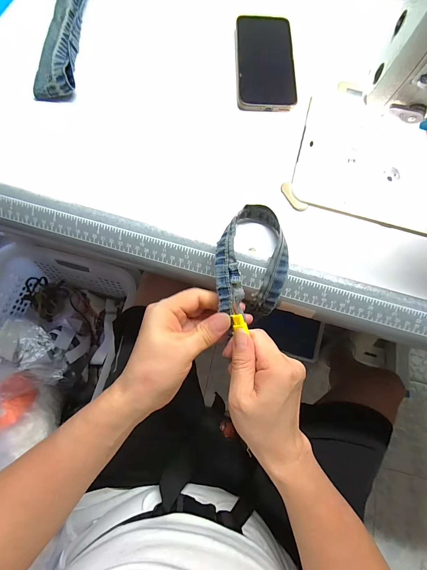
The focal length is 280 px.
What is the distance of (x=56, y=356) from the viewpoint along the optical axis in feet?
2.645

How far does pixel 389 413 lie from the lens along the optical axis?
49.5 centimetres

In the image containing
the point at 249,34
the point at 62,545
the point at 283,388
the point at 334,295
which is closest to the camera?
the point at 283,388

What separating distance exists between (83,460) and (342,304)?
0.949ft

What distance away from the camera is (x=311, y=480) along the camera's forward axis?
25.6 centimetres

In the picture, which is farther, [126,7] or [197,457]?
[126,7]

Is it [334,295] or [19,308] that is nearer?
[334,295]

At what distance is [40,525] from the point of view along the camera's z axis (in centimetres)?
24.4

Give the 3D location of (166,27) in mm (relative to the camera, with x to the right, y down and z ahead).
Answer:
(-77, -418, 448)

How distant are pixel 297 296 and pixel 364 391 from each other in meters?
0.358

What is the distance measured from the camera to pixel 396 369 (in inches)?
37.43

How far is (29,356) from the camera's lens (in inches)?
30.94

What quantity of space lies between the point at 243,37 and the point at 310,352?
855 mm

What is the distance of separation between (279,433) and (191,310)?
13.8 cm

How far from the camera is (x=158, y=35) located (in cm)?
44.3

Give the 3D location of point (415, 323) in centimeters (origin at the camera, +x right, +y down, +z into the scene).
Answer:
(21.3, 4.1, 29.1)

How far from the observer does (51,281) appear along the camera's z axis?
3.061ft

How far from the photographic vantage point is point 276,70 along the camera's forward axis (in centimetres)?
36.2

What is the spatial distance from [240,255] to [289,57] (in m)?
0.298

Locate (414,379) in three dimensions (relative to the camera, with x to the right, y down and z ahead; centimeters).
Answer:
(76.0, 35.5, 104.3)

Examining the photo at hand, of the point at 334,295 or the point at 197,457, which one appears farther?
the point at 197,457

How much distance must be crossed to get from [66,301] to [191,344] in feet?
2.682

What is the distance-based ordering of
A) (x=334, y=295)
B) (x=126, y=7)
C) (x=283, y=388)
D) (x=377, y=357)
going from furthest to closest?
(x=377, y=357) → (x=126, y=7) → (x=334, y=295) → (x=283, y=388)
